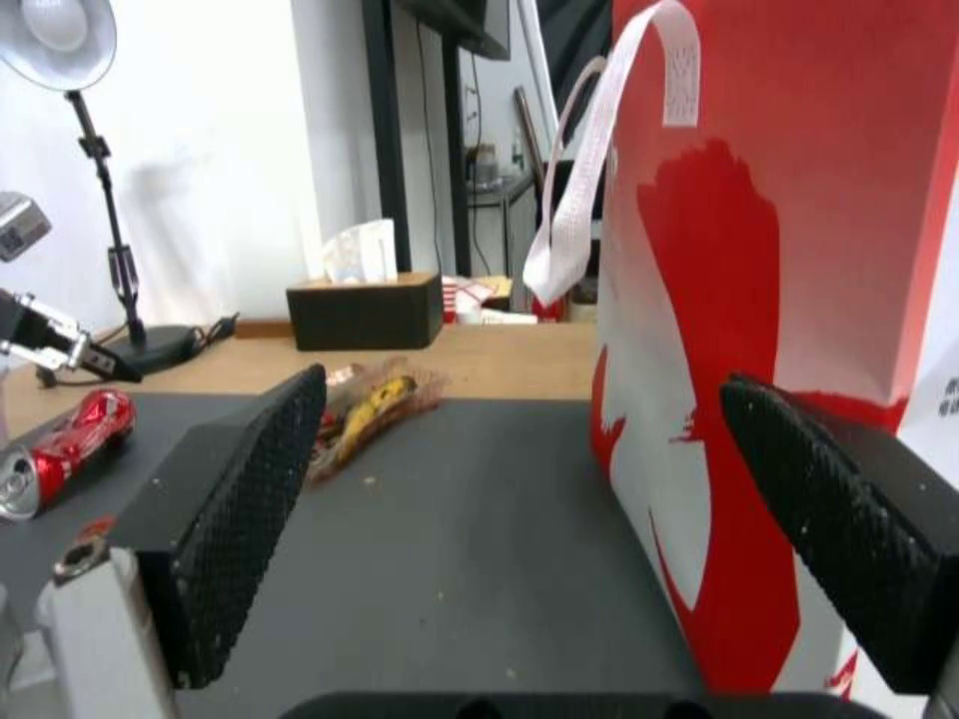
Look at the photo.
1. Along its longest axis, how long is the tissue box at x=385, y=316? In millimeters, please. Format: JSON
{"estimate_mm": 240}
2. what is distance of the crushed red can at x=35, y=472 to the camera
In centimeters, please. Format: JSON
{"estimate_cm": 43.5}
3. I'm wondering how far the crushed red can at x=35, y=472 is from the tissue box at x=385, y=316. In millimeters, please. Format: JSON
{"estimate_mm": 417}
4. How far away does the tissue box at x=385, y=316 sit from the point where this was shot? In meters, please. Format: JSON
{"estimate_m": 0.738}
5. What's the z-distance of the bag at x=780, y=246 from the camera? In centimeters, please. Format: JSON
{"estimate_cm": 16.0}
